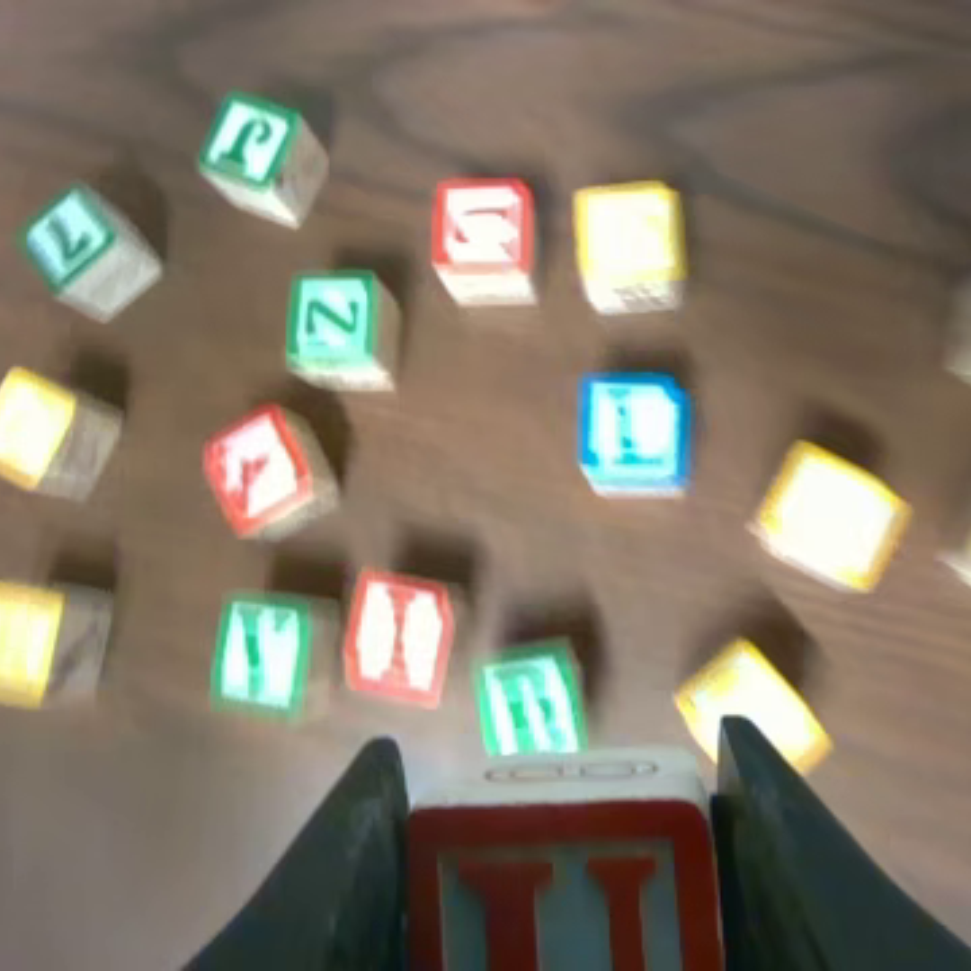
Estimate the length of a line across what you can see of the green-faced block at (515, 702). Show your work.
Actual size ≈ 3.2 cm
Edge pixels: (477, 708), (581, 693)
Size in pixels = √((581 - 477)² + (708 - 693)²) = 105 px
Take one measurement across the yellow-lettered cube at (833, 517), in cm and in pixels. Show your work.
Actual size ≈ 3.5 cm
Edge pixels: (805, 571), (859, 468)
Size in pixels = √((859 - 805)² + (571 - 468)²) = 116 px
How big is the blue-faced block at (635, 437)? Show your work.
Actual size ≈ 3.8 cm
Edge pixels: (635, 373), (635, 494)
Size in pixels = 494 - 373 = 121 px
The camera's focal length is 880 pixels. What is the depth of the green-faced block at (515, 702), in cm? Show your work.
Depth = focal length · actual size / size in pixels = 880 · 3.2 / 105 = 26.8 cm
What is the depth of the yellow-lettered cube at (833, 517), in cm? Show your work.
Depth = focal length · actual size / size in pixels = 880 · 3.5 / 116 = 26.6 cm
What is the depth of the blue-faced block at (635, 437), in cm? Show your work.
Depth = focal length · actual size / size in pixels = 880 · 3.8 / 121 = 27.6 cm
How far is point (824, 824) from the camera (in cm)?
6.9
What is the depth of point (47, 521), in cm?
32.3
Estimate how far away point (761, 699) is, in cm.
25.7
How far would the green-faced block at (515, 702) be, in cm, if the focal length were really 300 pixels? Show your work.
Depth = focal length · actual size / size in pixels = 300 · 3.2 / 105 = 9.1 cm
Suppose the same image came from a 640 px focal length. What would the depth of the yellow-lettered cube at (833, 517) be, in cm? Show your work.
Depth = focal length · actual size / size in pixels = 640 · 3.5 / 116 = 19.3 cm
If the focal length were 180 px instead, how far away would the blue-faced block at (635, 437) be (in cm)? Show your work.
Depth = focal length · actual size / size in pixels = 180 · 3.8 / 121 = 5.7 cm
